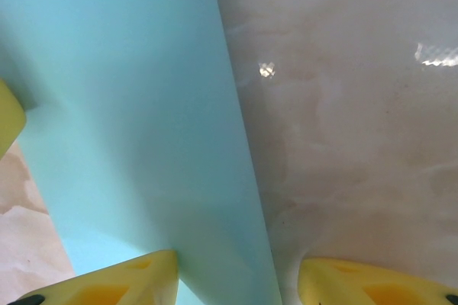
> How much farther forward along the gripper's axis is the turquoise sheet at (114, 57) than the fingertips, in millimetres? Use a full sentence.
Measured along the approach axis, the fingertips are short of the turquoise sheet at (114, 57) by 7 millimetres.
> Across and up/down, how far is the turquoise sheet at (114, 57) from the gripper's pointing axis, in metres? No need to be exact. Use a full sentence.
To line the gripper up with the turquoise sheet at (114, 57) in its own frame, it should move 0.03 metres to the left and 0.06 metres up.
